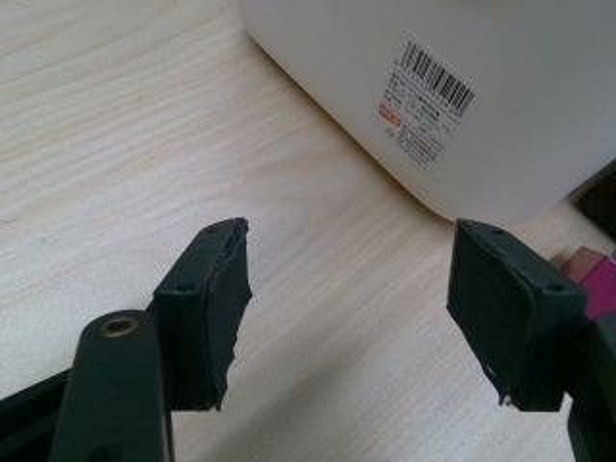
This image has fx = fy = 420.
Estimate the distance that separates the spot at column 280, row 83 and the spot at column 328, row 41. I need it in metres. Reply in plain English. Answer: 0.050 m
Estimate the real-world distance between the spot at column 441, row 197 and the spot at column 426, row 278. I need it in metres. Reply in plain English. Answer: About 0.031 m.
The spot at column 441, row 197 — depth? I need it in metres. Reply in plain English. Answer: Estimated at 0.144 m.
